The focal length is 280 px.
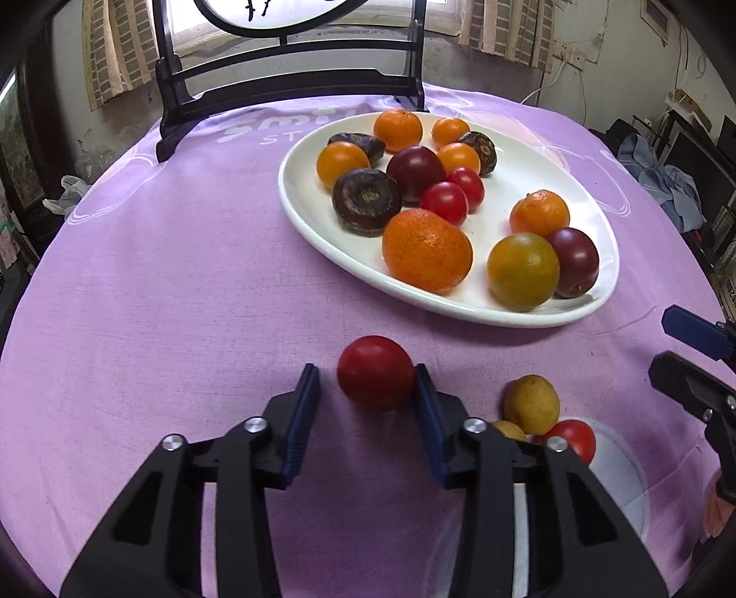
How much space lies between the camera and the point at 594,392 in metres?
0.119

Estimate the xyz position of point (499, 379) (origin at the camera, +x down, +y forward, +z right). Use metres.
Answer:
(0.038, 0.126, 0.067)

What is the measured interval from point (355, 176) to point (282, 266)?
0.225ft

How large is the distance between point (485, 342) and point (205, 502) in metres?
0.158

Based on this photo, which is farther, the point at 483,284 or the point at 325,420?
the point at 483,284

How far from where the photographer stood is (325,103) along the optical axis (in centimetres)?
32.4

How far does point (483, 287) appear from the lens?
0.149 metres

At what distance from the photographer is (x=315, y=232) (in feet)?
0.414

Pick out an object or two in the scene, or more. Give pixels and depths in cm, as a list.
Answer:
- purple tablecloth (161, 298): 14.4 cm
- large orange (427, 250): 11.8 cm
- red tomato (376, 373): 10.3 cm
- oval plate (491, 195): 20.4 cm

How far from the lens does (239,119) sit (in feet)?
0.997

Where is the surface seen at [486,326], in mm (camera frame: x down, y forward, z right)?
(12, 142, 66)

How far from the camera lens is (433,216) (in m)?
0.123

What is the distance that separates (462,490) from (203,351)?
141 mm

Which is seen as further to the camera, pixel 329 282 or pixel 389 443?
pixel 329 282

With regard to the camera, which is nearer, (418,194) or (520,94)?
(418,194)

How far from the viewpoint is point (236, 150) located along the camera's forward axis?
0.799 ft

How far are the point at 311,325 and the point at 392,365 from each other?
5.2 cm

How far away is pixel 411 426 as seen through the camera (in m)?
0.114
